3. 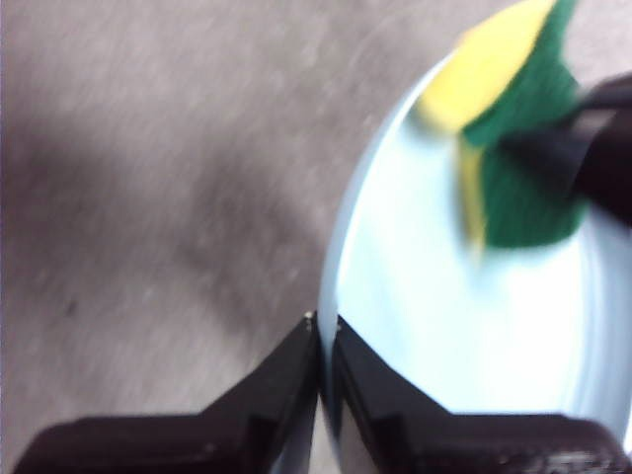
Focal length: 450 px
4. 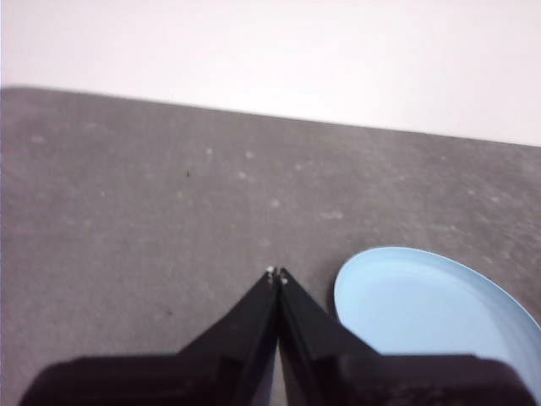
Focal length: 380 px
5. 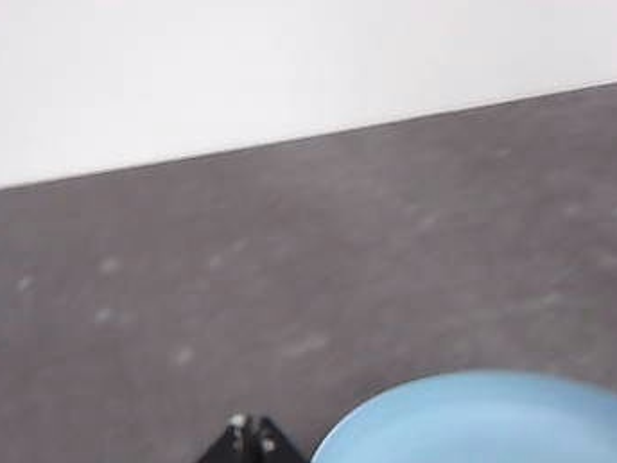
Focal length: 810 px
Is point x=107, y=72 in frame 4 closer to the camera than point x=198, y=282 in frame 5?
no

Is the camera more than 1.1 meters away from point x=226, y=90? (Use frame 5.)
no

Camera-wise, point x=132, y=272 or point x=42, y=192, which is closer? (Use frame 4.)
point x=132, y=272

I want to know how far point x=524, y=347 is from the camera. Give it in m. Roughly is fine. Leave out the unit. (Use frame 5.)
0.52

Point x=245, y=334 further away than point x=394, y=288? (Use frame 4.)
no

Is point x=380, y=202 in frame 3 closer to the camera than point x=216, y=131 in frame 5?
yes

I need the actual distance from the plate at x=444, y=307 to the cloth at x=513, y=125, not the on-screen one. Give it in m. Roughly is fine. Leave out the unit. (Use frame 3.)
0.08

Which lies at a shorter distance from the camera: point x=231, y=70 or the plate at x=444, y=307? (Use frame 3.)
plate at x=444, y=307

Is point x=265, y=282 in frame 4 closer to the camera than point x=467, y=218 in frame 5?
yes

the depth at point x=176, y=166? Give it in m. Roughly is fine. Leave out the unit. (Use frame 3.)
0.25

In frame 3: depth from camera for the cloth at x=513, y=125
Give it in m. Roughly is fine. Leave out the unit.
0.18

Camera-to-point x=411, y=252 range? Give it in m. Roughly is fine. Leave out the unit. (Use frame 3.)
0.16

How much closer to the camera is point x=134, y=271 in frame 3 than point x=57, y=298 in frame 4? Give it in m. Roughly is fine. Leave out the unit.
0.10

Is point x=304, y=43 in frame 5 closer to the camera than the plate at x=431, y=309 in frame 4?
no

